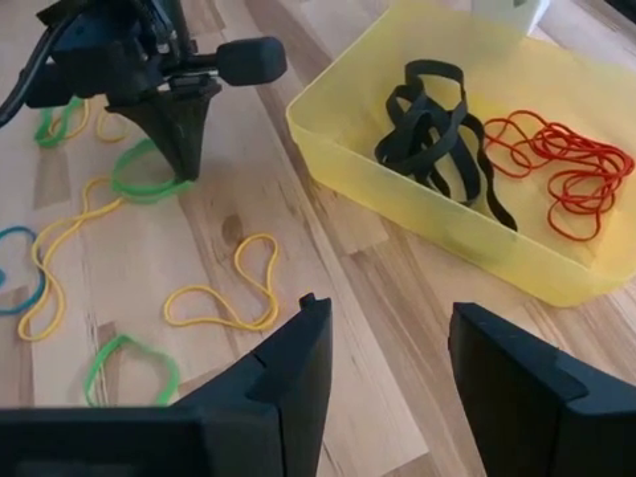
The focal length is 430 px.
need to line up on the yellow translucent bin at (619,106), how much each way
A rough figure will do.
right: 22 cm, up: 3 cm
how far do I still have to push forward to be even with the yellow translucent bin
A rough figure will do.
29 cm
